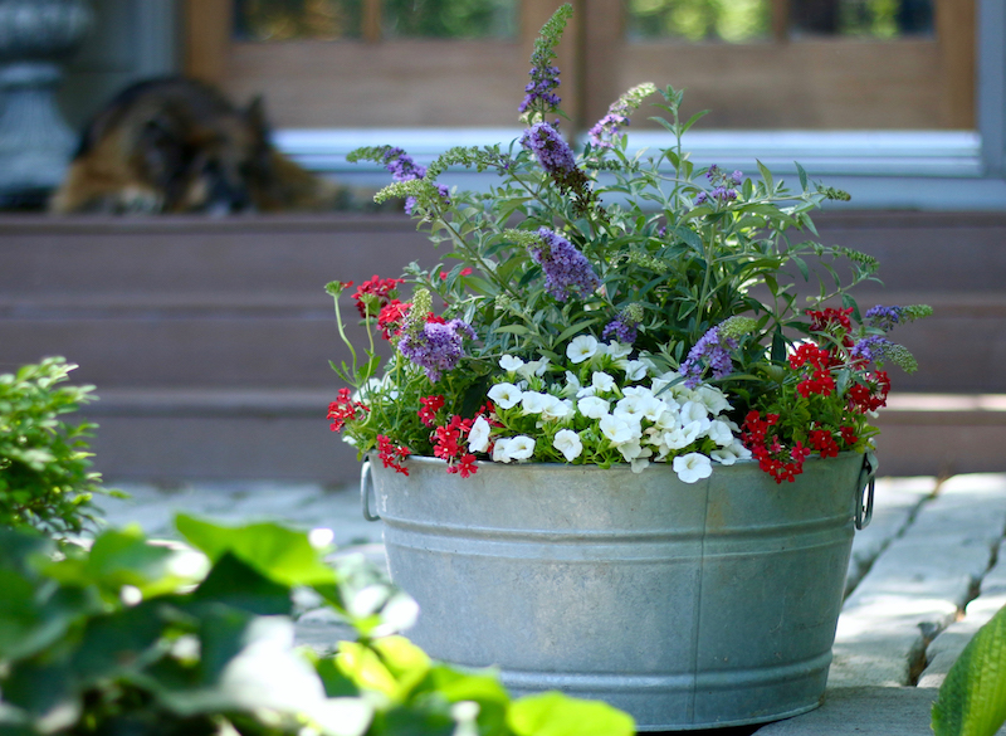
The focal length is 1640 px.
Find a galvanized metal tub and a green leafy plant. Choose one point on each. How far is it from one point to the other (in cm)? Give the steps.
Galvanized metal tub: at (630, 581), depth ≈ 164.2 cm
Green leafy plant: at (614, 307), depth ≈ 172.0 cm
Offset in the image plane ≈ 27.8 cm
Depth offset = 172.0 - 164.2 = 7.8 cm
Straight-line distance = √(offset in the image plane² + depth offset²) = √(27.8² + 7.8²) = 28.9 cm
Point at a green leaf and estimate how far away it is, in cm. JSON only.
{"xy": [260, 550], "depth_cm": 109.5}
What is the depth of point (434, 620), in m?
1.716
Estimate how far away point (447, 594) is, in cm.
169.9
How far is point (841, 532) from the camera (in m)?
1.726
